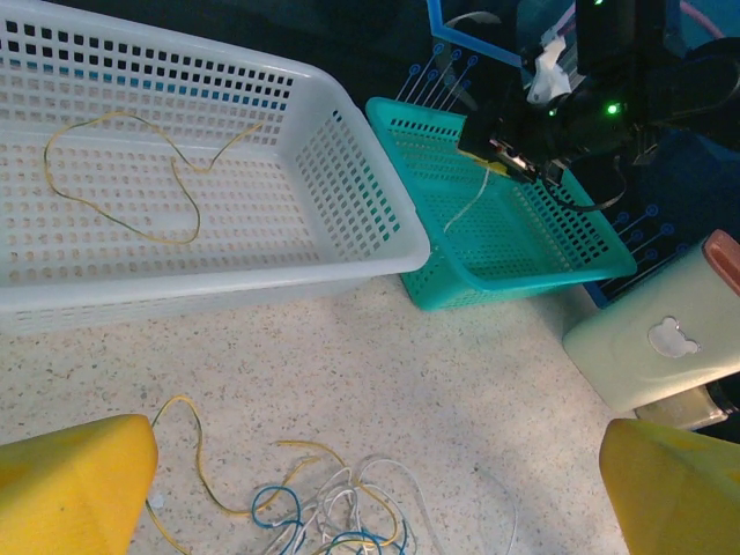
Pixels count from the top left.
Prompt: How far is the white basket near [380, 231] in front of your fingers, counting only the gripper's forward direction (inches)? Reply in plain English.
Response: About 13.0 in along the axis.

